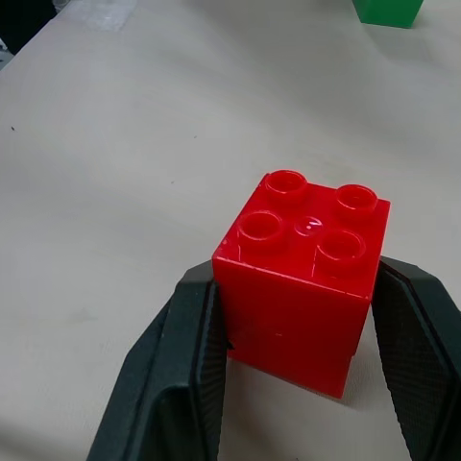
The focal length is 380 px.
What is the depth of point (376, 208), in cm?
9.4
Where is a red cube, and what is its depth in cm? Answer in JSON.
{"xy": [296, 259], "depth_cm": 7.8}
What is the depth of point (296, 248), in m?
0.081
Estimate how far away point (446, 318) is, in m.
0.068
